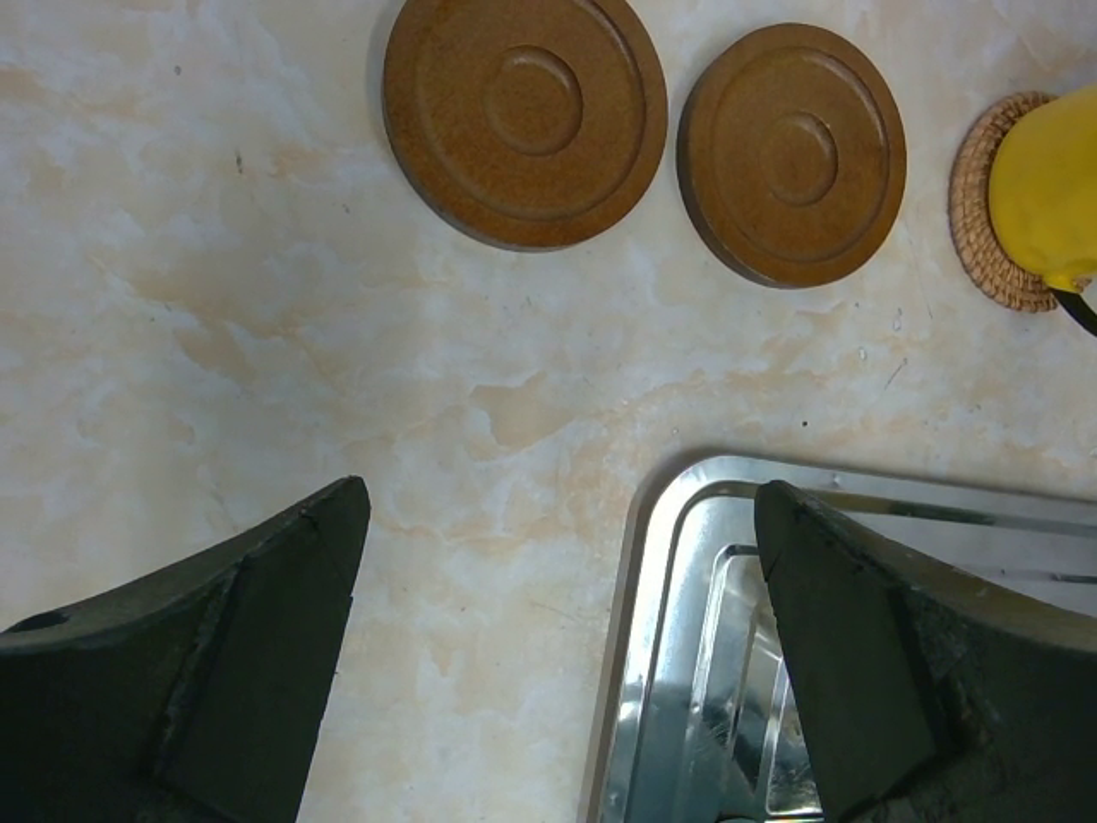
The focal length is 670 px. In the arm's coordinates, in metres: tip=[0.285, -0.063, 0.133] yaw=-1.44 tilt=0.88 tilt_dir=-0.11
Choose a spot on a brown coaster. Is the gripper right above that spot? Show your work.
Brown coaster: at (791, 141)
Where the gripper would land: (480, 455)
Gap right in the picture ≈ 0.133 m
Gap up in the picture ≈ 0.132 m
Picture right, in the arm's axes = (cos(yaw), sin(yaw)) = (cos(-1.44), sin(-1.44)) = (0.130, -0.991)
Picture up, in the arm's axes = (-sin(yaw), cos(yaw)) = (0.991, 0.130)
Move = gap right × picture right + gap up × picture up = 0.133 × (0.130, -0.991) + 0.132 × (0.991, 0.130) = (0.148, -0.115) m
Goal = tip + move = (0.285, -0.063) + (0.148, -0.115) = (0.433, -0.178) m
Length of the move = √(0.148² + (-0.115)²) = 0.187 m
Lined up (within 0.02 m)? 0.187 ≥ 0.02, so no
